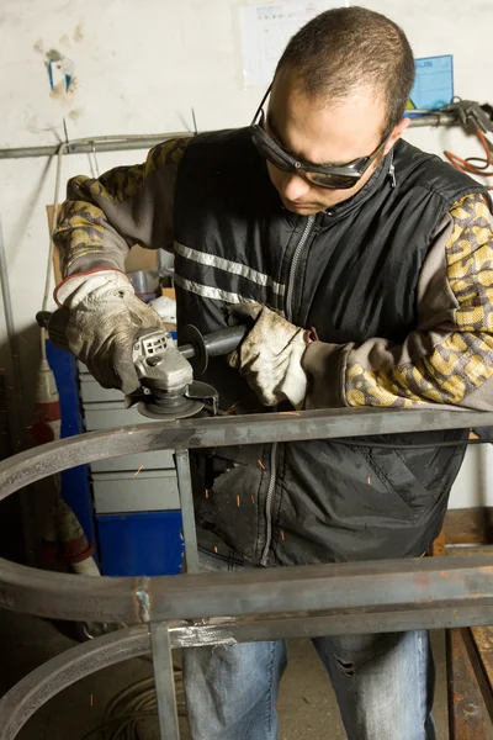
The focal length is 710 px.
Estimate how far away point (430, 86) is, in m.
2.328
